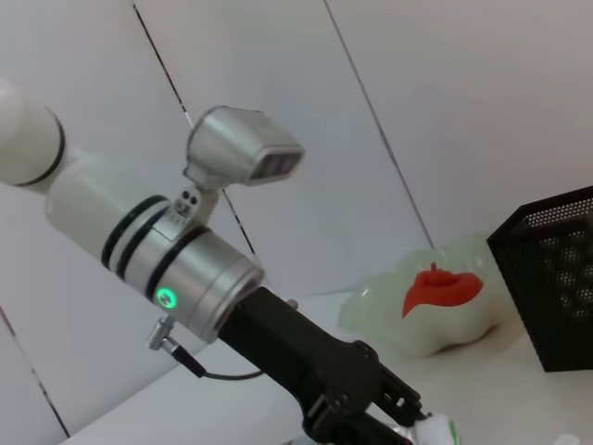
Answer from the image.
The z-distance from the camera to the surface at (221,226) is 977 millimeters.
The distance from the camera to the surface at (32,66) is 844 millimeters.
The surface at (564,274) appears at a camera distance of 376 millimeters.
